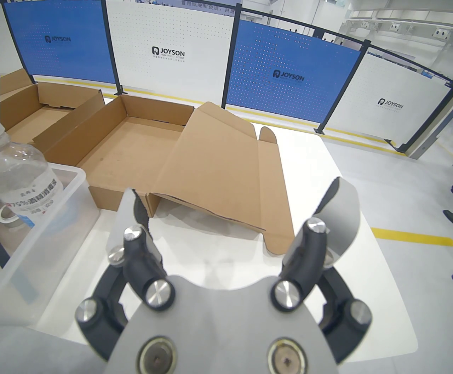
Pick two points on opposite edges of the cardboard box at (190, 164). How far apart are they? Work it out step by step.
True size: about 48.2 cm
Endpoints: (67, 132), (285, 189)
Size in the image = sqrt((285 - 67)^2 + (189 - 132)^2) = 225 px
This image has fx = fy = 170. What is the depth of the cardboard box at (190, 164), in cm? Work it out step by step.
Distance from the camera = focal length * true size / size in the image = 170 * 48.2 / 225 = 36.4 cm
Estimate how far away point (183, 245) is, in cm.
27.6
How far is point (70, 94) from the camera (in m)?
0.457
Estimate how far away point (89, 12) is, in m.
1.698
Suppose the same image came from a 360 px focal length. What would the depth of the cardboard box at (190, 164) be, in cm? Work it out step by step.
Distance from the camera = focal length * true size / size in the image = 360 * 48.2 / 225 = 77.1 cm
